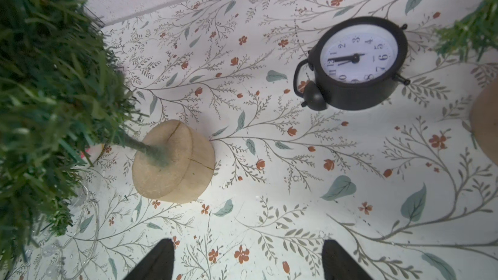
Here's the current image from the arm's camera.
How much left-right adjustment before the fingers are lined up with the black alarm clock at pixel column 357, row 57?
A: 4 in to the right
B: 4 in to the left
A
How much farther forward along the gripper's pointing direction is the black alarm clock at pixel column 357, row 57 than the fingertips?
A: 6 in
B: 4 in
A
